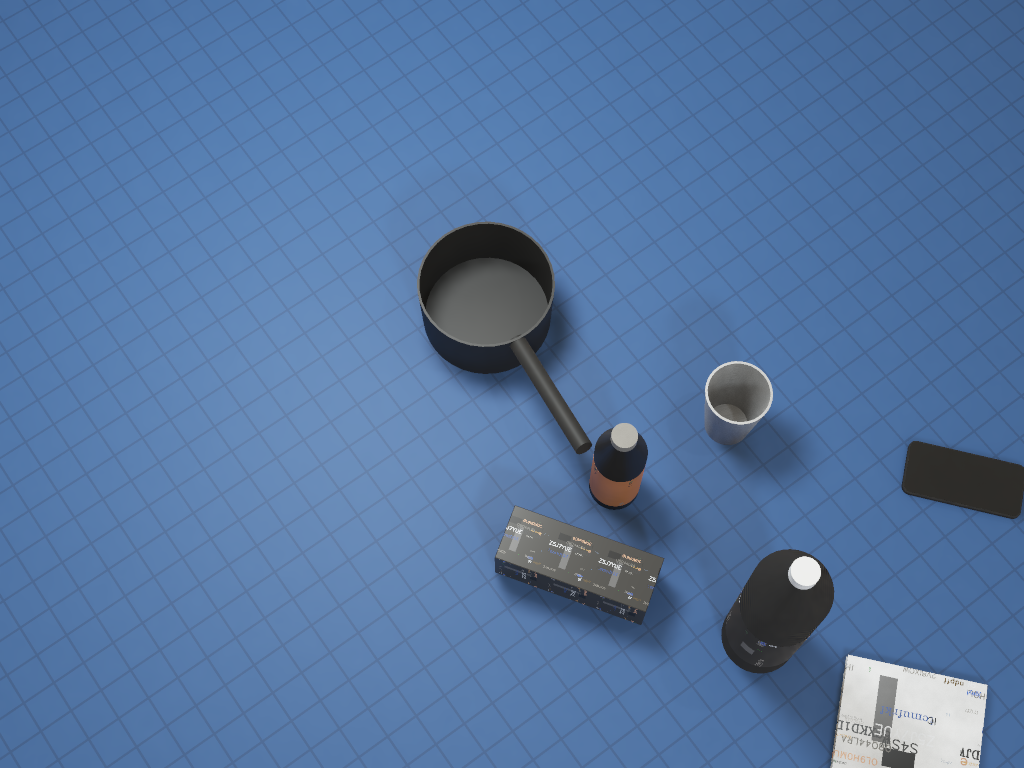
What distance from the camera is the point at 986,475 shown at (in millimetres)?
1872

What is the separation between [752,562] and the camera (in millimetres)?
1840

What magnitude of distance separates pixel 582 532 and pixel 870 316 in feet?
1.621

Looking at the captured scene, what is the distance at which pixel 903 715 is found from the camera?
176.2 cm

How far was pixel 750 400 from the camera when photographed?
1.873m

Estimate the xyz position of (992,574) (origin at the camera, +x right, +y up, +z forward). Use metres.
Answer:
(0.580, -0.230, 1.835)

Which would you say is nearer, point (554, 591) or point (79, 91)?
point (554, 591)

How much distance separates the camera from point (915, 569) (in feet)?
6.028

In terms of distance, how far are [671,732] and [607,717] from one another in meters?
0.076

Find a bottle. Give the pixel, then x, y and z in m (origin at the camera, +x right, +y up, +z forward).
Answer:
(777, 610), at (0.273, -0.233, 1.563)

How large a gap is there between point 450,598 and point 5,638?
0.530m

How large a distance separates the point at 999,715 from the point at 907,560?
0.206 m

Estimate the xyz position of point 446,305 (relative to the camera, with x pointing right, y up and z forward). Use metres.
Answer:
(-0.084, 0.101, 1.959)

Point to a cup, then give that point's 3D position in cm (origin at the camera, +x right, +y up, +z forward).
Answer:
(735, 401), at (27.9, -2.2, 190.0)

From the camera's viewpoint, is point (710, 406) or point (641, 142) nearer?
point (710, 406)

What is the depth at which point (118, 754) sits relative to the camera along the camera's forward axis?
1.756m

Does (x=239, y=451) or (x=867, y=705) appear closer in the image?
(x=867, y=705)

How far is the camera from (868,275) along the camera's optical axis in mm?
1980

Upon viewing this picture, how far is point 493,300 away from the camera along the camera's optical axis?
77.24 inches
